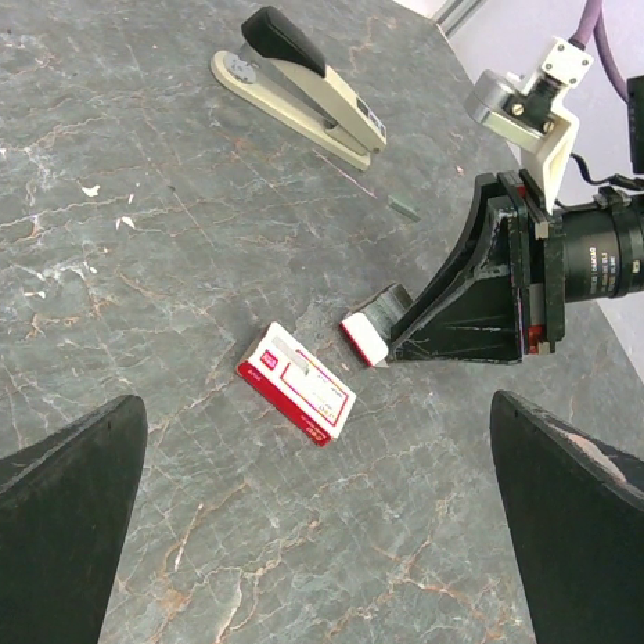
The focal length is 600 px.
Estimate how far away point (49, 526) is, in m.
0.095
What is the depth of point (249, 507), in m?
0.298
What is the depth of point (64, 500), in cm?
10.1
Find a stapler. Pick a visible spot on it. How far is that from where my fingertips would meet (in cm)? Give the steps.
Where the fingertips would meet: pixel (316, 409), depth: about 14.9 cm
Stapler: pixel (324, 118), depth: about 49.0 cm
Ahead = object depth - fingertip depth = 49.0 - 14.9 = 34.1 cm
Right of the fingertips: about 0.3 cm
Down from the fingertips: about -19.5 cm
Total distance = sqrt(ahead^2 + right^2 + down^2) = sqrt(34.1^2 + 0.3^2 + (-19.5)^2) = 39.3 cm
